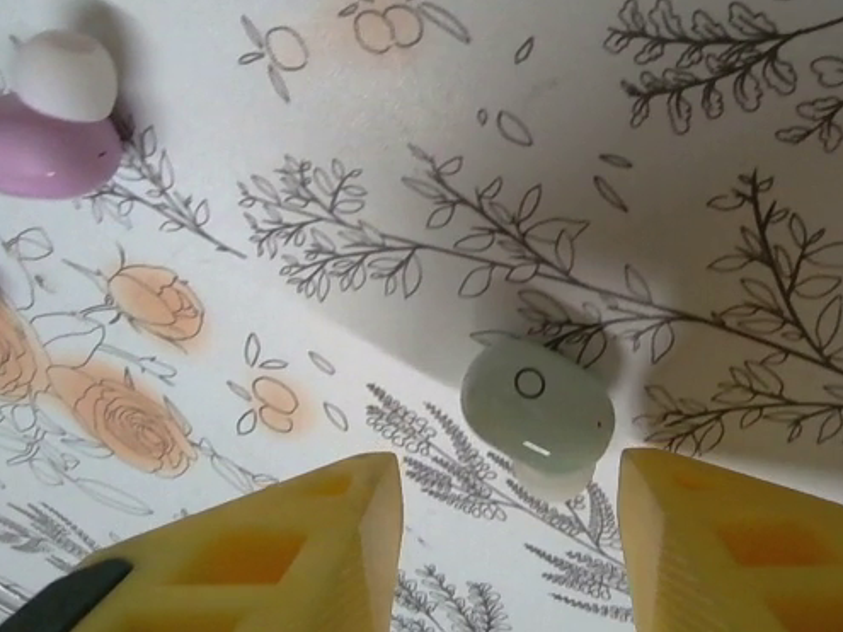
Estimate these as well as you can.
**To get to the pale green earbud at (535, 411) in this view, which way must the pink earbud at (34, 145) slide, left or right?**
right

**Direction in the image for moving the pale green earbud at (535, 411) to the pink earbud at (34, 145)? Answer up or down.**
up

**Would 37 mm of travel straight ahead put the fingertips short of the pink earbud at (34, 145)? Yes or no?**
no

